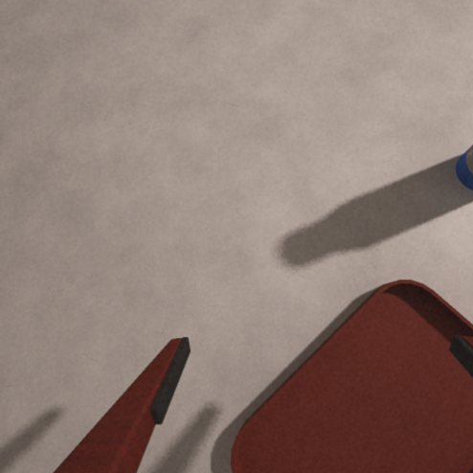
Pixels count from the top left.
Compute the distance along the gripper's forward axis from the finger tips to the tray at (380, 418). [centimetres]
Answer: Close to 4.3 centimetres.
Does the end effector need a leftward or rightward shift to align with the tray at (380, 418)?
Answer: right
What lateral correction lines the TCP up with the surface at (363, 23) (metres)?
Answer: Estimate: 0.080 metres to the right.
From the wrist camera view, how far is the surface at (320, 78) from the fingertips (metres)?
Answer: Around 0.273 metres to the surface at (320, 78).
